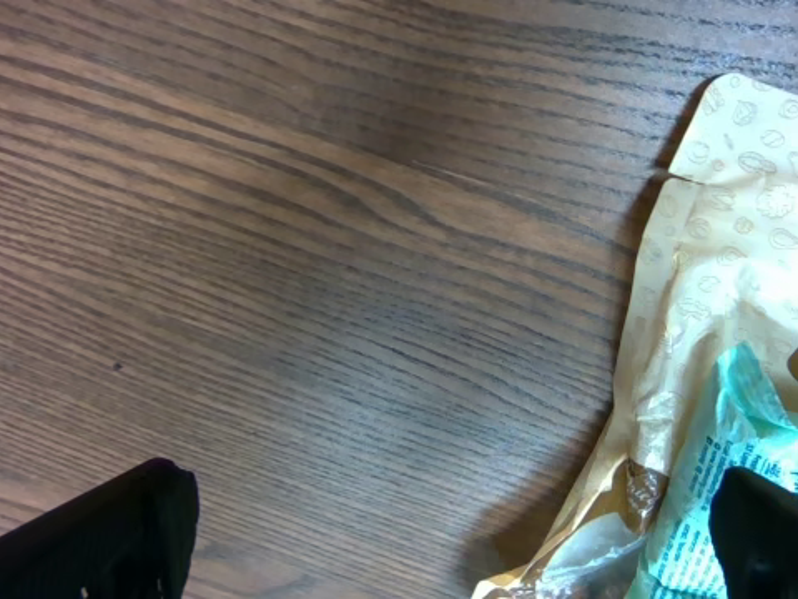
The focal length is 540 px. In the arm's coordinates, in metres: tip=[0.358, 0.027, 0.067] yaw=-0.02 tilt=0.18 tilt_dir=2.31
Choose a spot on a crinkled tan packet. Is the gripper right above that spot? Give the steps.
Crinkled tan packet: pixel (762, 213)
Going straight down, the gripper lands at: (476, 334)
Error right in the image ≈ 0.072 m
Error up in the image ≈ 0.040 m
Image right, in the arm's axes = (cos(yaw), sin(yaw)) = (cos(-0.02), sin(-0.02)) = (1.000, -0.020)
Image up, in the arm's axes = (-sin(yaw), cos(yaw)) = (0.020, 1.000)
Move = error right × image right + error up × image up = 0.072 × (1.000, -0.020) + 0.040 × (0.020, 1.000) = (0.073, 0.039) m
New position = tip + move = (0.358, 0.027) + (0.073, 0.039) = (0.431, 0.066) m
Distance to move = √(0.073² + 0.039²) = 0.083 m
Lined up (within 0.02 m)? 0.083 ≥ 0.02, so no
